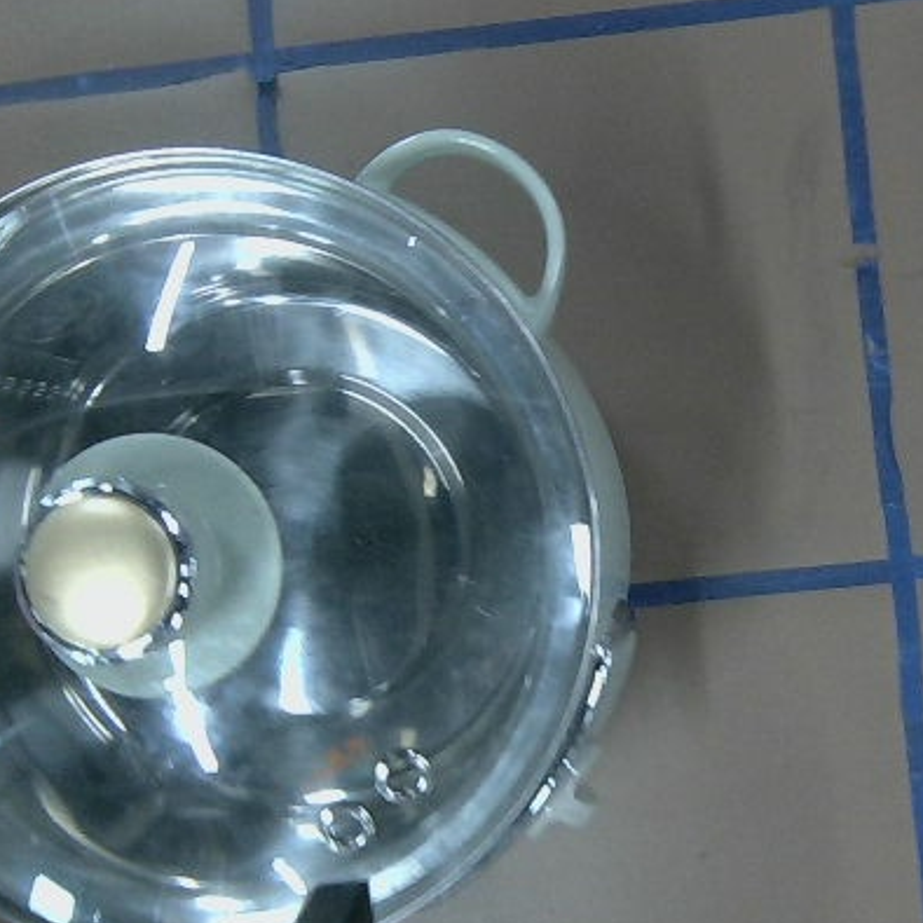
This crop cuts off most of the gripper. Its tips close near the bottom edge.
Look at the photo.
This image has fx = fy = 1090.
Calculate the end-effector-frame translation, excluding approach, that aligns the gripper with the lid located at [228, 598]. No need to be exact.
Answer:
4 inches left and 1 inch up.
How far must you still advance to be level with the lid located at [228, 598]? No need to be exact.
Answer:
About 5 inches.
